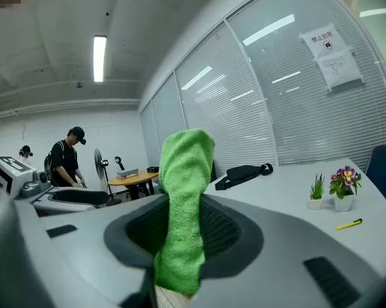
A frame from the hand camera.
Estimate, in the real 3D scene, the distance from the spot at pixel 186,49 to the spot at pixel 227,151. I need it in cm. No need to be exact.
155 centimeters

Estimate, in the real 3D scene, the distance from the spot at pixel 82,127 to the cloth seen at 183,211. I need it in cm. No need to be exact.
388 centimeters

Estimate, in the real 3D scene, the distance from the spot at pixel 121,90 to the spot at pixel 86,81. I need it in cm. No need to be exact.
113 centimeters

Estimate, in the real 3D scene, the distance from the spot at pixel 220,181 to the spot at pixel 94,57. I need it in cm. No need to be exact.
251 centimeters

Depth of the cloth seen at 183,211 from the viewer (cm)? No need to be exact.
10 centimeters

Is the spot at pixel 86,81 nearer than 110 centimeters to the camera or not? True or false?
false

